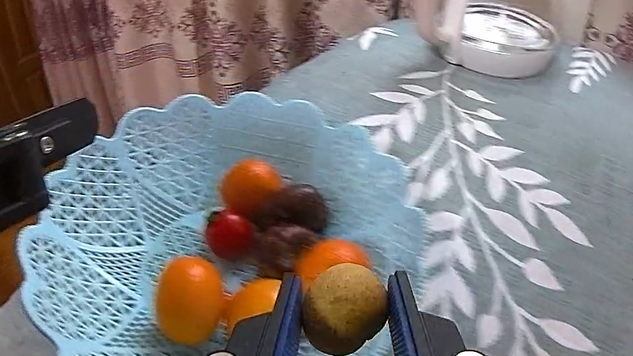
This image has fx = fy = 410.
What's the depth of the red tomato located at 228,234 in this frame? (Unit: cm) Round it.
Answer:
approx. 22 cm
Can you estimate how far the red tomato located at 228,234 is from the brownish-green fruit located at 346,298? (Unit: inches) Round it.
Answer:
approx. 5 in
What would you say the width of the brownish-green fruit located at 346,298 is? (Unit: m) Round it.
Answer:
approx. 0.03 m
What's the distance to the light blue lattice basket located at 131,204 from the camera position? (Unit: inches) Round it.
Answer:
approx. 10 in
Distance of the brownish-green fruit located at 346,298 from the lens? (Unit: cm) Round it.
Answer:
approx. 11 cm
